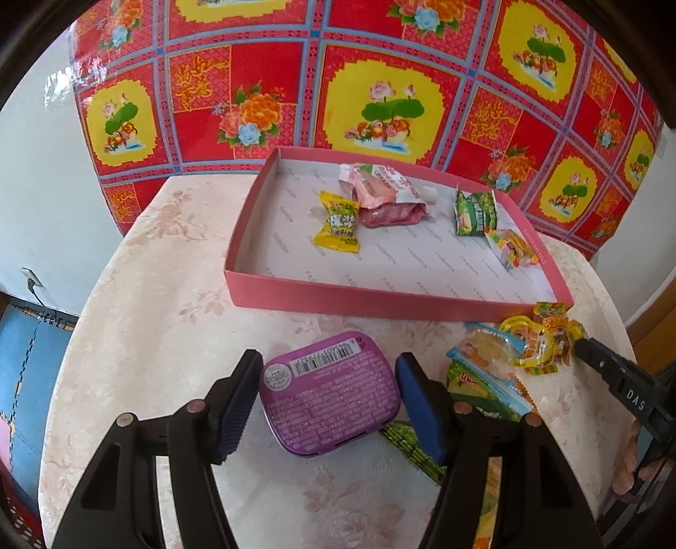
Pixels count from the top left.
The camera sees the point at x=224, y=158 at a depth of 23.9 centimeters.
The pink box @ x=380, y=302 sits 14.1 centimeters from the camera.
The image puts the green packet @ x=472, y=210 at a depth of 21.4 centimeters.
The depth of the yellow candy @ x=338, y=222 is 18.1 centimeters.
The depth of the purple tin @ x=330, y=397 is 9.9 centimeters.
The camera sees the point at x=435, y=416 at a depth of 6.9 centimeters.
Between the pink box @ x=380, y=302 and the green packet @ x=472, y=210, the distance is 15.7 centimeters.
